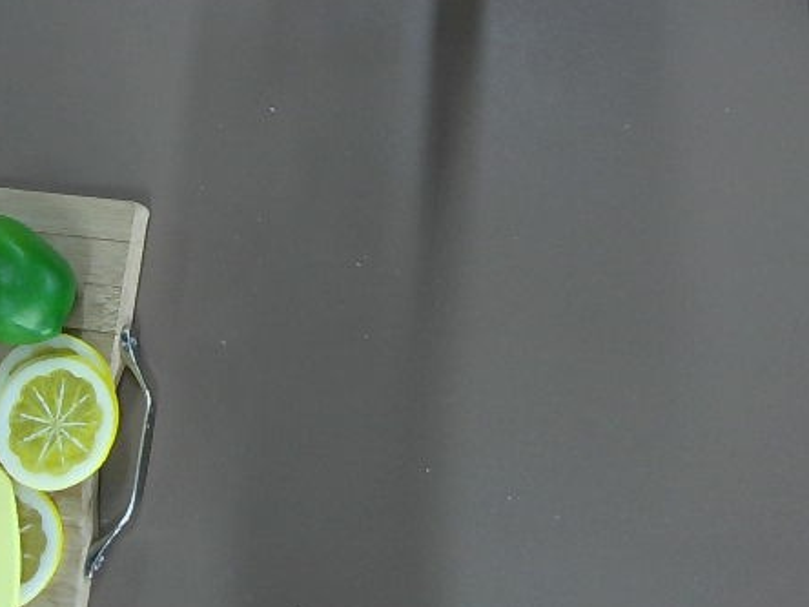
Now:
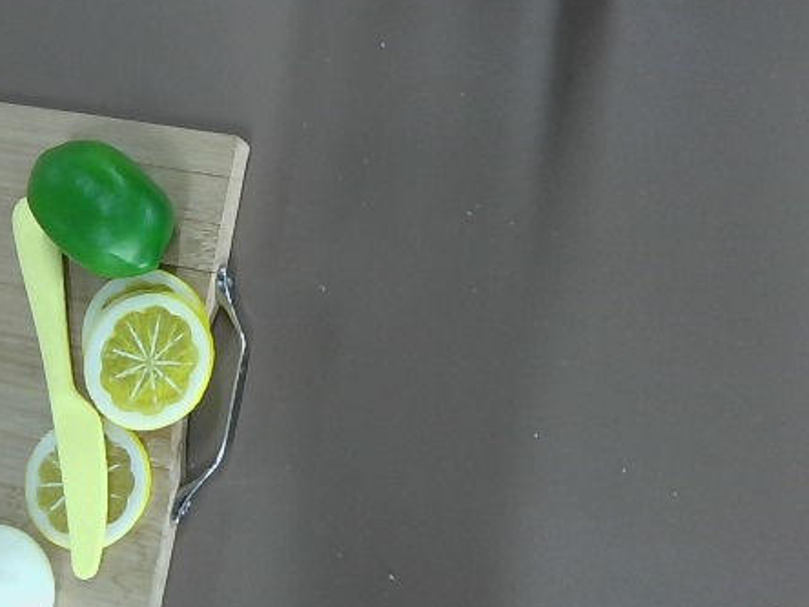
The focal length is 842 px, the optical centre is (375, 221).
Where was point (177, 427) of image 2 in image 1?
[87, 485]
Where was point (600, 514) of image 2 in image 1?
[490, 541]
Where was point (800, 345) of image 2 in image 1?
[662, 371]
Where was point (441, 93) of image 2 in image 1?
[328, 153]
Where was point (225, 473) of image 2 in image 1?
[135, 526]
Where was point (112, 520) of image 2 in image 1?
[26, 580]
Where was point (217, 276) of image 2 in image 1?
[121, 337]
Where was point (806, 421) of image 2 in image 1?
[671, 442]
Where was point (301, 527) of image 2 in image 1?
[211, 573]
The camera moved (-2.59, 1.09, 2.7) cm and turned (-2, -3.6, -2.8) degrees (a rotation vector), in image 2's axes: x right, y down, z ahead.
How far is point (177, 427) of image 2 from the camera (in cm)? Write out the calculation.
Match in image 1: (87, 485)
Lens distortion: small
With the camera's turn undone = (87, 485) rotated by (2, 3.6, 2.8) degrees = (136, 436)
Shift in x = 136 - 177 = -41 px
Pixels from centre = 136 - 375 = -239 px
Depth = (focal length * move right - pixels from centre * move ahead) / shift = (842 * (-2.59) - (-239) * 2.7) / (-41) = (-2180.78 - (-645.3)) / (-41) = -1535.48 / (-41) = 37.5 cm
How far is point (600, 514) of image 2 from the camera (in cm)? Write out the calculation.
Match in image 1: (490, 541)
Lens distortion: small
With the camera's turn undone = (490, 541) rotated by (2, 3.6, 2.8) degrees = (527, 517)
Shift in x = 527 - 600 = -73 px
Pixels from centre = 527 - 375 = 152 px
Depth = (focal length * move right - pixels from centre * move ahead) / shift = (842 * (-2.59) - 152 * 2.7) / (-73) = (-2180.78 - 410.4) / (-73) = -2591.18 / (-73) = 35.5 cm
